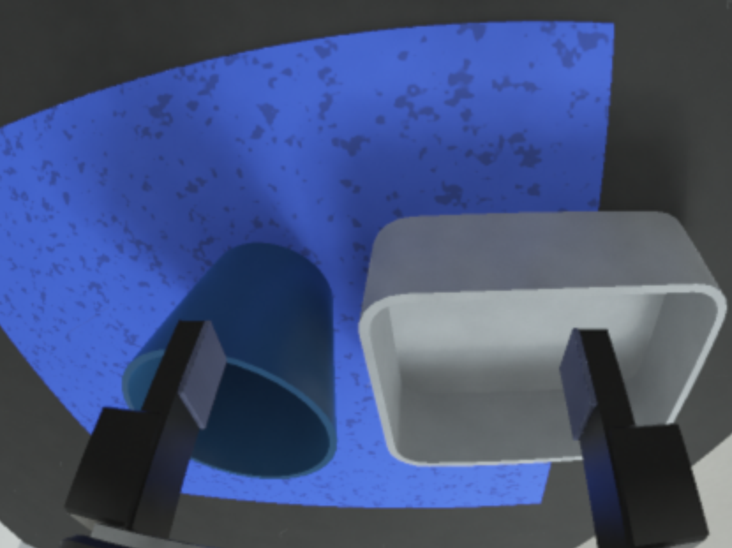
farther item, the cup at [267, 337] vs the tray at [514, 348]:
tray
the spot at pixel [526, 134] range from camera (cm):
17.1
farther one between the spot at pixel [713, 349] and the spot at pixel [406, 240]:
spot at pixel [713, 349]
nearer item, the spot at pixel [715, 88] vs the spot at pixel [253, 393]:
spot at pixel [715, 88]
the spot at pixel [715, 88] distance from the tray at [514, 348] (cm):
15.6
which farther the spot at pixel [318, 215] or the spot at pixel [508, 6]:
spot at pixel [318, 215]
3D dist the spot at pixel [318, 215] to the cup at [267, 337] (cm):
6.2
